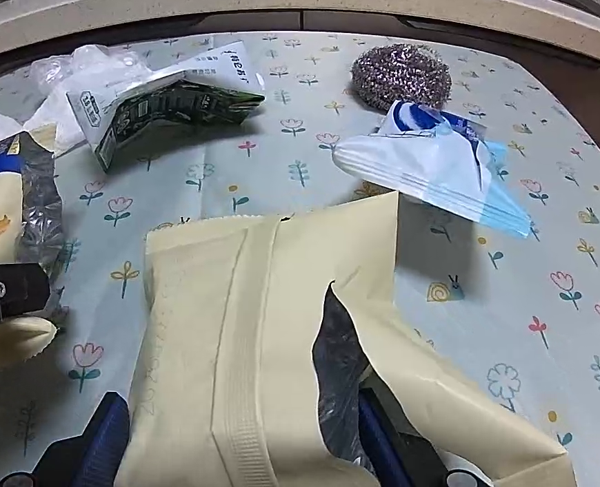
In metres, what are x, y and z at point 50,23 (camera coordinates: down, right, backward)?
(-0.268, -0.275, -0.388)

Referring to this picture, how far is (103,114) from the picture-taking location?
207 millimetres

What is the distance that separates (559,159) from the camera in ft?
0.91

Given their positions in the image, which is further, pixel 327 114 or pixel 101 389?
pixel 327 114

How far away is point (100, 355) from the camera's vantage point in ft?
0.53

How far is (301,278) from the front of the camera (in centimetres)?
12.6

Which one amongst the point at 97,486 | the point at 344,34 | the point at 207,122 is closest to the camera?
the point at 97,486

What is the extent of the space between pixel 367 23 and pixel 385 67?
0.19m

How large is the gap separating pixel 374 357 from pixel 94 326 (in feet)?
0.41

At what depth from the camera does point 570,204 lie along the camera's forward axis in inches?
9.41

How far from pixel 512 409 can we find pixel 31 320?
185 millimetres

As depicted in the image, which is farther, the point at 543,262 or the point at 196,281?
the point at 543,262

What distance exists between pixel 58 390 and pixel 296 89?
27.0 centimetres

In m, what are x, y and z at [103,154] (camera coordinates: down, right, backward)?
(-0.055, -0.113, -0.228)

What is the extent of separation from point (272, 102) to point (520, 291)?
213mm

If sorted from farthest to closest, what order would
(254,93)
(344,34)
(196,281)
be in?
(344,34) > (254,93) > (196,281)

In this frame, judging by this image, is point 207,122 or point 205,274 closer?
point 205,274

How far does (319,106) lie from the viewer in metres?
0.30

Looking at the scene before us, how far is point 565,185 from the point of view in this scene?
253 mm

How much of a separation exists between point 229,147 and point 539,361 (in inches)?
8.40

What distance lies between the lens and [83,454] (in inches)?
2.95

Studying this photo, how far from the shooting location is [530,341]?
171 mm

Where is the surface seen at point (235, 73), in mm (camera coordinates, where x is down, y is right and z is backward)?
(-102, -35, -239)
